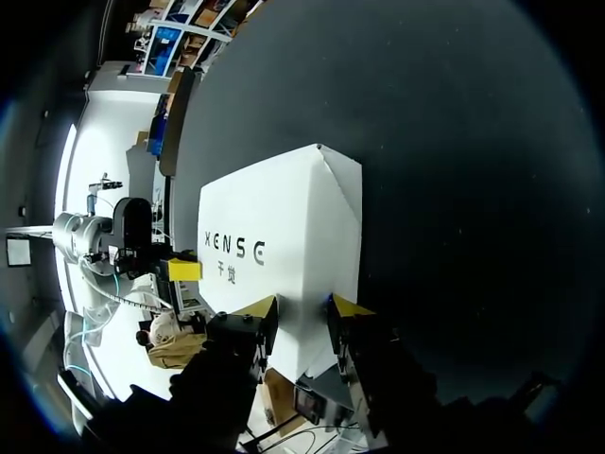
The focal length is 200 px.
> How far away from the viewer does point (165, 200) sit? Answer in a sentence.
From the lens, point (165, 200) is about 1.098 m away.
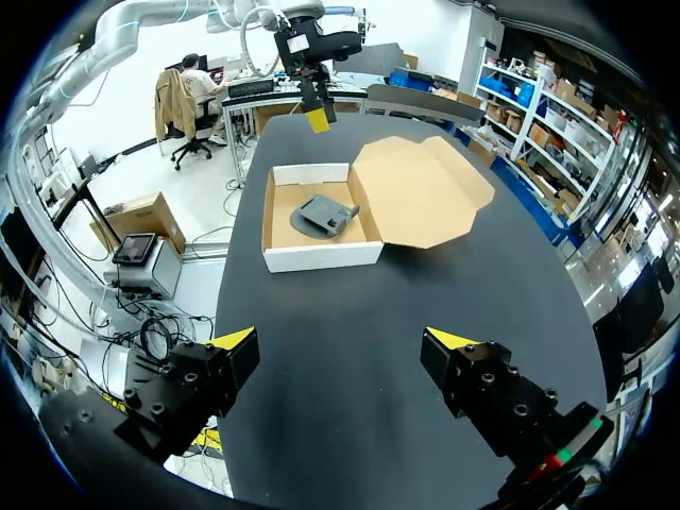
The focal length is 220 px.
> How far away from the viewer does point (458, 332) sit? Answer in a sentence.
From the lens, point (458, 332) is about 0.241 m away.
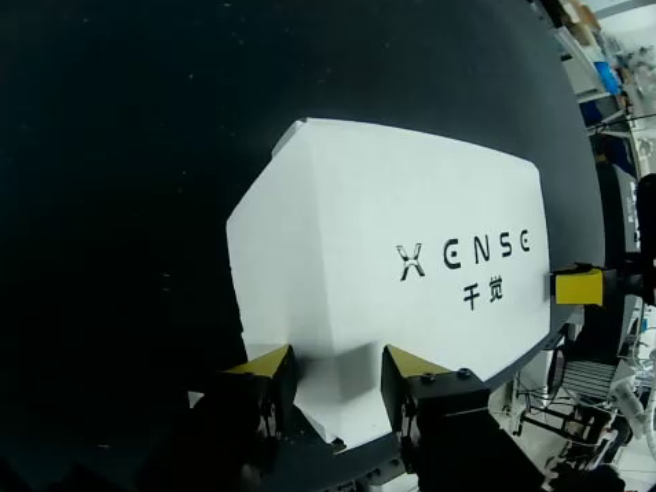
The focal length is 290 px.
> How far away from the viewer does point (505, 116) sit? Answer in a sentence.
From the lens, point (505, 116) is about 0.237 m away.
